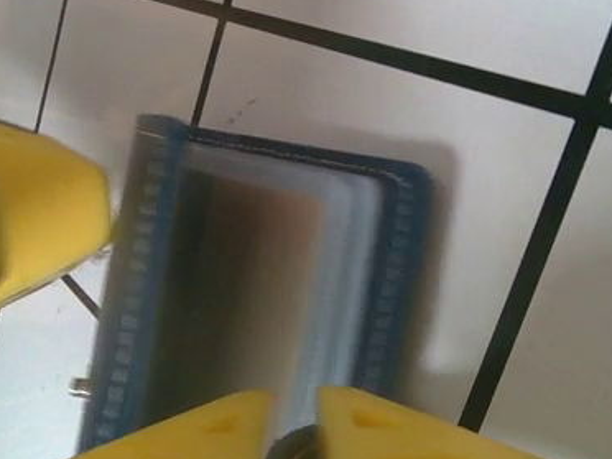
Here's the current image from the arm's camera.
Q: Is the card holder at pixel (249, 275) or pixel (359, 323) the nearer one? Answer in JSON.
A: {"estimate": "pixel (359, 323)"}
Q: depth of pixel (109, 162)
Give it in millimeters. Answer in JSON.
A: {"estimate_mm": 205}
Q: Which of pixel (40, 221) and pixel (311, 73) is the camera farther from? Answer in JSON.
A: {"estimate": "pixel (311, 73)"}
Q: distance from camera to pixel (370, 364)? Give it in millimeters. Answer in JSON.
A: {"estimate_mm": 122}
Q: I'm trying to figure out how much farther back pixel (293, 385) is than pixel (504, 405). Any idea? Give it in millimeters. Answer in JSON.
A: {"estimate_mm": 23}
